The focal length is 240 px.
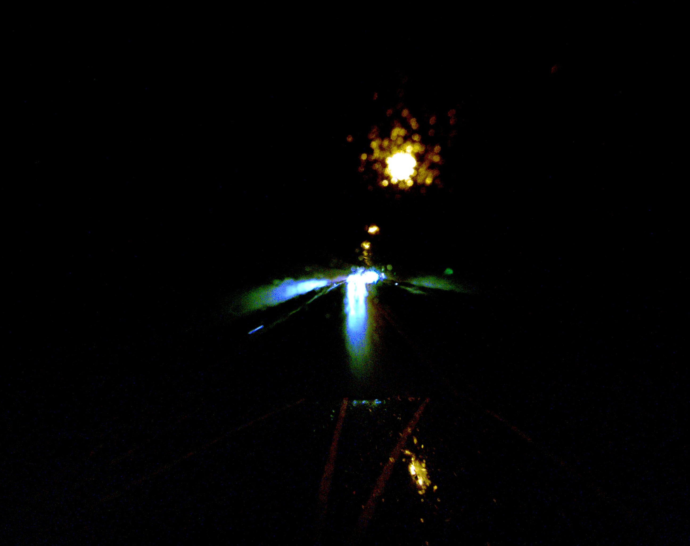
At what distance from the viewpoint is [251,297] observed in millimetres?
9048

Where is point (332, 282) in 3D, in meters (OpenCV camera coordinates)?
(-2.13, 1.10, 36.57)

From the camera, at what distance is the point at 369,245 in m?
30.7

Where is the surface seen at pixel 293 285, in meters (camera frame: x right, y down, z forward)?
(-3.38, 0.63, 15.38)

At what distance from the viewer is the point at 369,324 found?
314 inches

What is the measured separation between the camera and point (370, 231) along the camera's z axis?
19.5 m

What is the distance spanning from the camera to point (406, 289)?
2249cm

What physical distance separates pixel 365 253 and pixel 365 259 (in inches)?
671

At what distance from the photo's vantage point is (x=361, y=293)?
19.0 m

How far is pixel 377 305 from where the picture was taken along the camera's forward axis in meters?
12.4

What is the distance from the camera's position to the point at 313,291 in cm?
2106

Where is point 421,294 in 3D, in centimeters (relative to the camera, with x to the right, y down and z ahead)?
(537, 135, 1731)

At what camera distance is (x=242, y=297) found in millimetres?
8380

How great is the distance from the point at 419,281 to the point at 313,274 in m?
10.4
